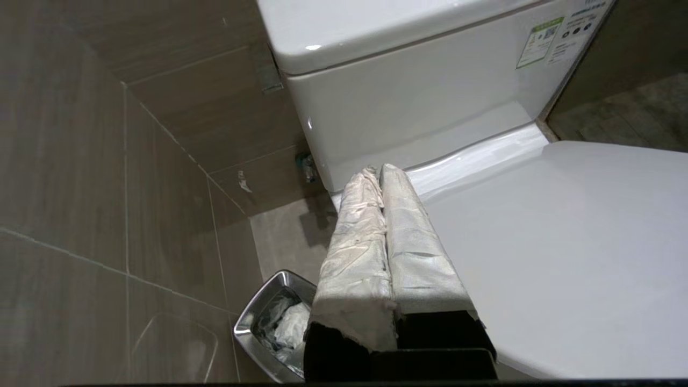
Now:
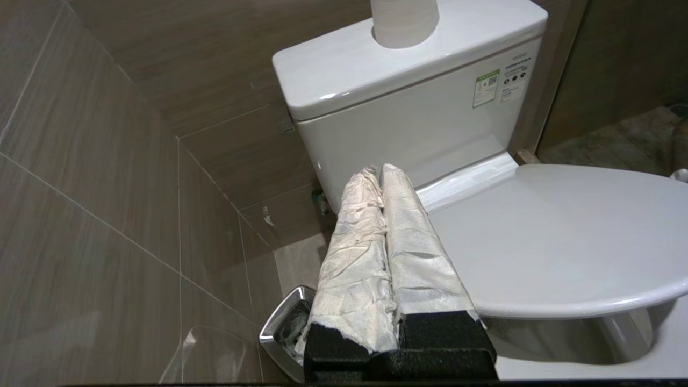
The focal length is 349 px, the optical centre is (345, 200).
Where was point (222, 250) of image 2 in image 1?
[188, 228]
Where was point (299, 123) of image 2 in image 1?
[289, 79]
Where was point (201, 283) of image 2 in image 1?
[159, 279]
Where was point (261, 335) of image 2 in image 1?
[236, 329]
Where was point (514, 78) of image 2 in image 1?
[575, 31]
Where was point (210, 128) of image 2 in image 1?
[167, 74]
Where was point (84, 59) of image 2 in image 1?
out of view
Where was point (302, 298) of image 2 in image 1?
[286, 284]
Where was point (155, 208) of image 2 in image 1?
[89, 188]
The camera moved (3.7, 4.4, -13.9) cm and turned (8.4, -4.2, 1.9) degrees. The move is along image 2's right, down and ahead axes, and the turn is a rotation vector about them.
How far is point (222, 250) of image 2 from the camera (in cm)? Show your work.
Match in image 1: (188, 228)
Lens distortion: small
Corrected for the turn = (188, 228) rotated by (-8.4, 4.2, -1.9) degrees = (216, 284)
Shift in y = 284 - 250 = 34 px
Pixels from centre = 284 - 200 = 84 px
Depth = (focal length * move down - pixels from centre * move ahead) / shift = (349 * 4.4 - 84 * (-13.9)) / 34 = (1535.6 - (-1167.6)) / 34 = 2703.2 / 34 = 79.5 cm
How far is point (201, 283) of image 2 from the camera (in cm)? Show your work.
Match in image 1: (159, 279)
Lens distortion: small
Corrected for the turn = (159, 279) rotated by (-8.4, 4.2, -1.9) degrees = (187, 337)
Shift in y = 337 - 283 = 54 px
Pixels from centre = 337 - 200 = 137 px
Depth = (focal length * move down - pixels from centre * move ahead) / shift = (349 * 4.4 - 137 * (-13.9)) / 54 = (1535.6 - (-1904.3)) / 54 = 3439.9 / 54 = 63.7 cm
